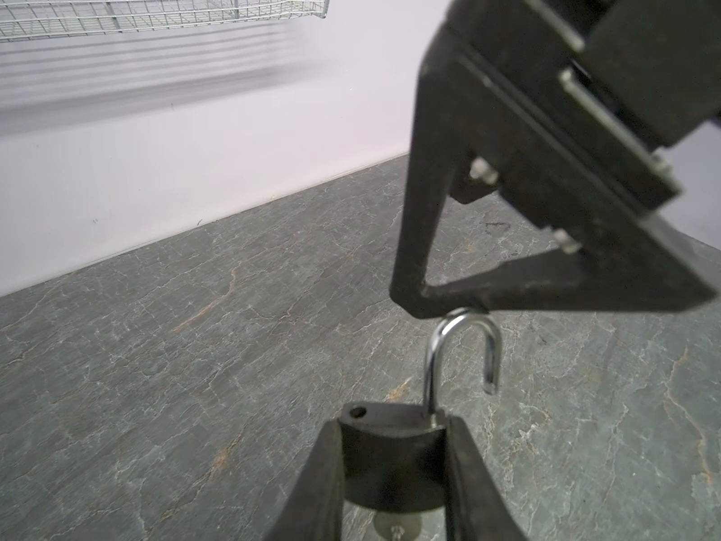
From where the picture was taken, the spot at (239, 208) is about 563 millimeters away.
A straight line from the spot at (49, 73) to the spot at (155, 49) would be 117 millimeters long.
The spot at (49, 73) appears at a camera distance of 396 millimeters.
